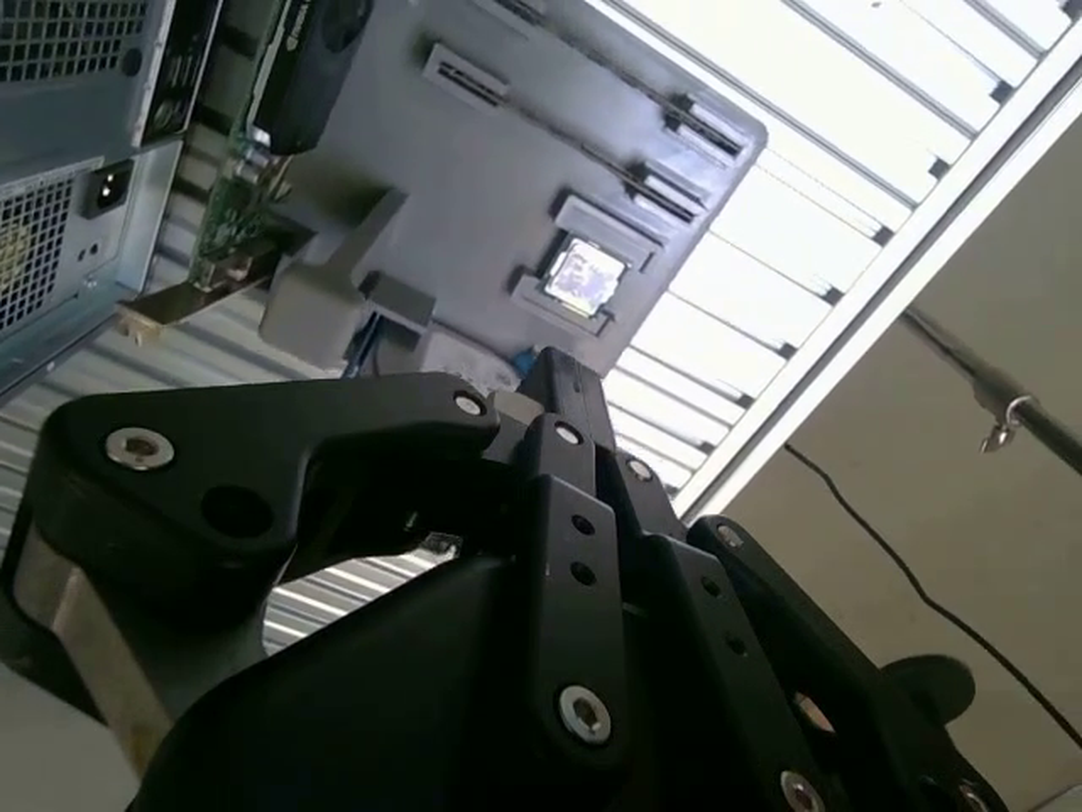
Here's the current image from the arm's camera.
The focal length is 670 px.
Input: What's the depth to the processor chip at (584, 274)?
Output: 34.6 cm
Input: gripper aperture needed for the processor chip at (584, 274)?
Output: 3.5 cm
